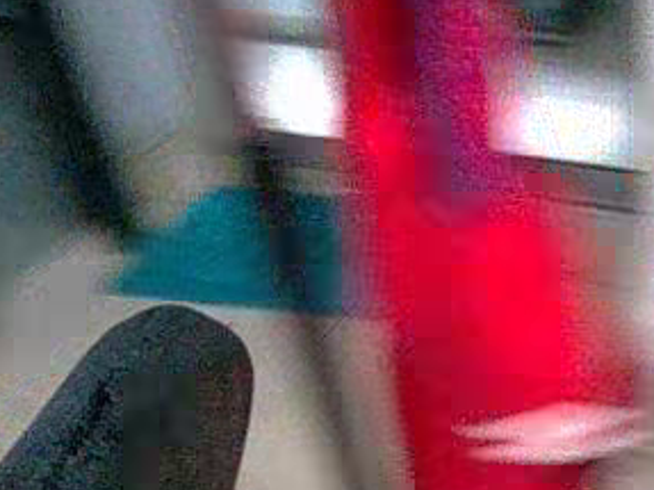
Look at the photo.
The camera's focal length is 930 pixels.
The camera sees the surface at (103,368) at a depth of 8.2 cm.
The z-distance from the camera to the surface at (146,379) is 8.3 cm.
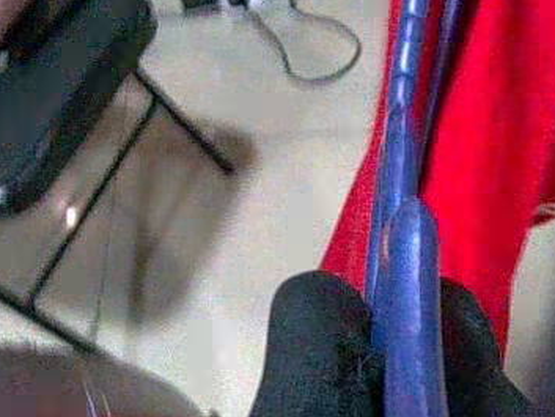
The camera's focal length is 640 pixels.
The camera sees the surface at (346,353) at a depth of 7.3 cm.
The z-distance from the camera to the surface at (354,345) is 7.5 cm.
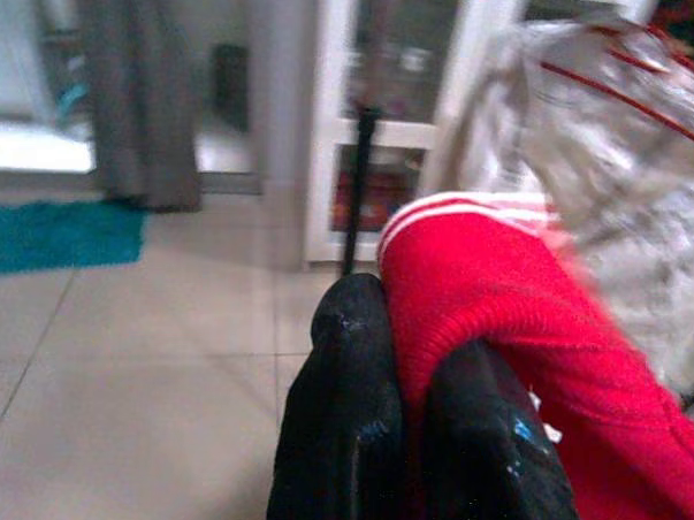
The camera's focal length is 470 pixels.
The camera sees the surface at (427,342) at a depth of 6.7 cm.
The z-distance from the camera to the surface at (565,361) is 6.9 cm.
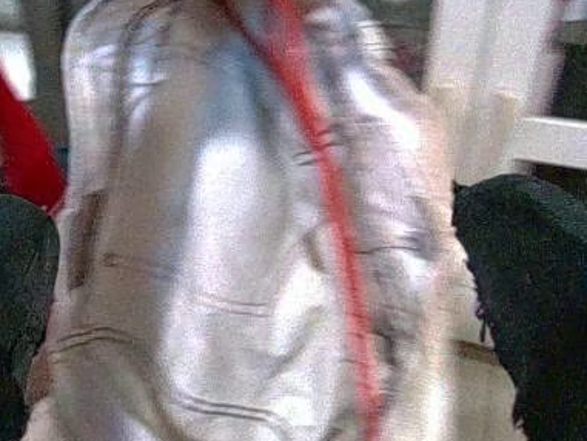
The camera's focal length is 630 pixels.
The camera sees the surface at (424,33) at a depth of 84.9 cm.
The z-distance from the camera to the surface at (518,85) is 83.3 cm.
